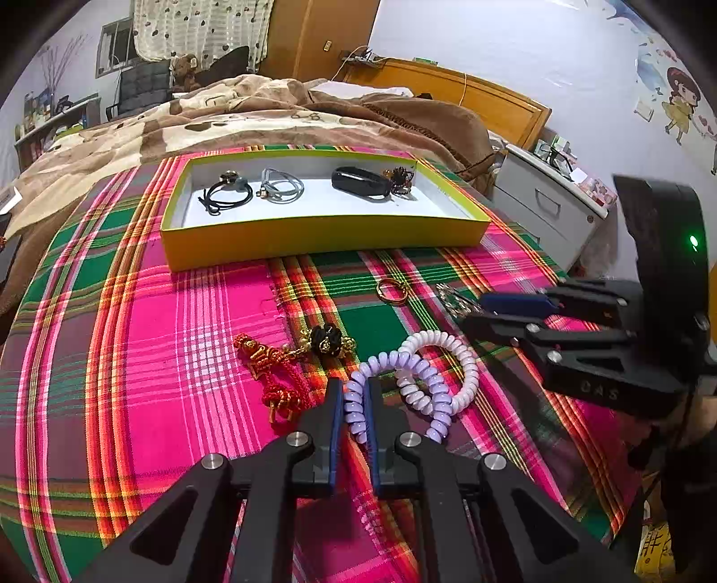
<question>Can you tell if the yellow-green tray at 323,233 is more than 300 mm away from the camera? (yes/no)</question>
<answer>No.</answer>
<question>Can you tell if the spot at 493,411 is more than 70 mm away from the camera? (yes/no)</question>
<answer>Yes.</answer>
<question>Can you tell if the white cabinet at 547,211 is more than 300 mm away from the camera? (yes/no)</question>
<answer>Yes.</answer>
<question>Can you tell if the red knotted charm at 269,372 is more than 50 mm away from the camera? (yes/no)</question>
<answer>Yes.</answer>
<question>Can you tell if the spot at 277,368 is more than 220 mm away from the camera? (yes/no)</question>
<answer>No.</answer>
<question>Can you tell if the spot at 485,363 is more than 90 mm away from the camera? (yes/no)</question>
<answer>Yes.</answer>
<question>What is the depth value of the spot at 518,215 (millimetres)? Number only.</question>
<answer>779</answer>
